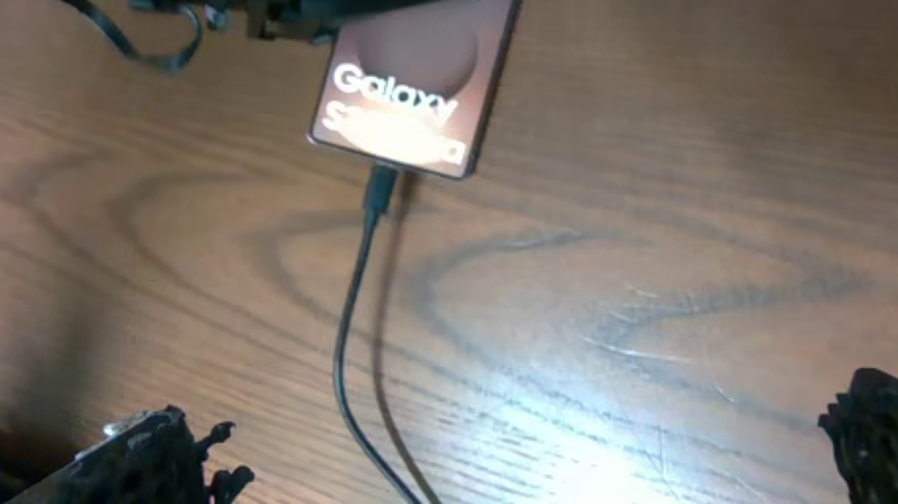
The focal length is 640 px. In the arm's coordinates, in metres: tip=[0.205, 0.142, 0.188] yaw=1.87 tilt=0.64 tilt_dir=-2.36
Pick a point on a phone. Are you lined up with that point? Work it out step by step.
Phone: pixel (416, 56)
Where the gripper would land if lowered vertically: (646, 348)
Error right in the image: about -0.100 m
Error up in the image: about 0.135 m
Image right, in the arm's axes = (cos(yaw), sin(yaw)) = (cos(1.87), sin(1.87)) = (-0.295, 0.956)
Image up, in the arm's axes = (-sin(yaw), cos(yaw)) = (-0.956, -0.295)
Move = error right * image right + error up * image up = -0.100 * (-0.295, 0.956) + 0.135 * (-0.956, -0.295) = (-0.100, -0.135) m
Target = tip + move = (0.205, 0.142) + (-0.100, -0.135) = (0.105, 0.007) m
Distance to move = sqrt((-0.100)^2 + (-0.135)^2) = 0.168 m
Lined up (within 0.02 m)? 0.168 >= 0.02, so no
